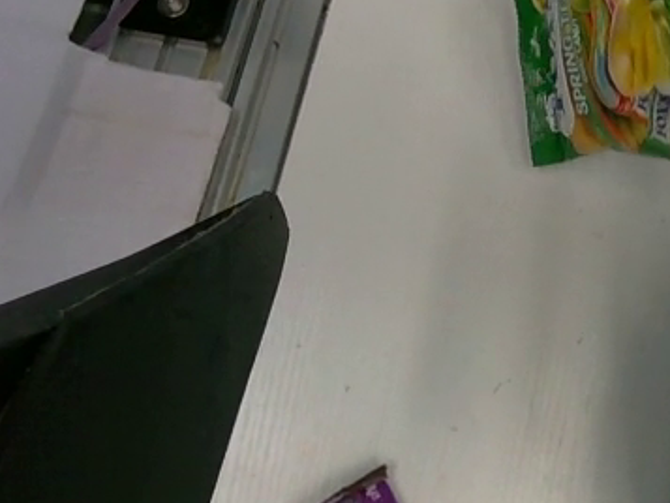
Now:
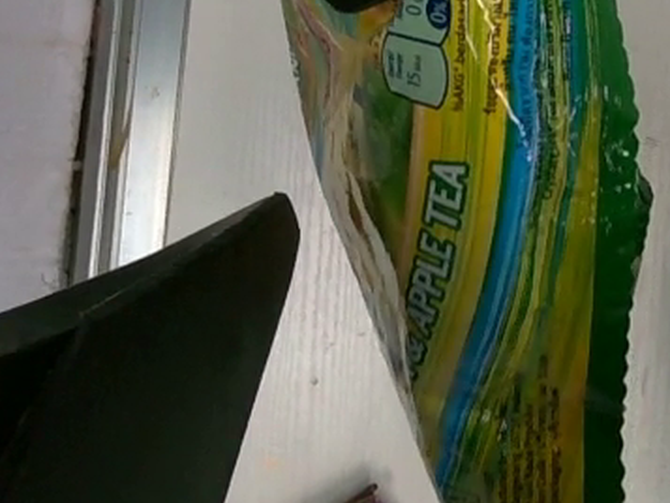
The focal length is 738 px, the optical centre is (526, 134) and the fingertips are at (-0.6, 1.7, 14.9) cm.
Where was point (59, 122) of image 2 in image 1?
[194, 187]
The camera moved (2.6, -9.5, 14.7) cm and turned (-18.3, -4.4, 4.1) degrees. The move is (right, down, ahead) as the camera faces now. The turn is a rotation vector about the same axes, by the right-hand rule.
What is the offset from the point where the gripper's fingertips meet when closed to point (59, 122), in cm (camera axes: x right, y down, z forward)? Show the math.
Same point in image 1: (194, 187)
Lens distortion: small
Without the rotation = (194, 187) rotated by (18.3, 4.4, -4.1) degrees = (250, -29)
Disparity in x = 250 − 59 = 191 px
Pixels from centre = 250 − 526 = -276 px
Depth = (focal length × move right − pixels from centre × move ahead) / disparity = (738 × 2.6 − (-276) × 14.7) / 191 = (1918.8 − (-4057.2)) / 191 = 5976 / 191 = 31.3 cm
Right of the camera ≈ -20.1 cm
Down from the camera ≈ -0.5 cm
From the fingertips = (right, down, depth) − fingertips = (-20.1, -0.5, 31.3) − (-0.6, 1.7, 14.9) = (-19.5, -2.2, 16.4) cm
Would closing now pinch that exact spot? no
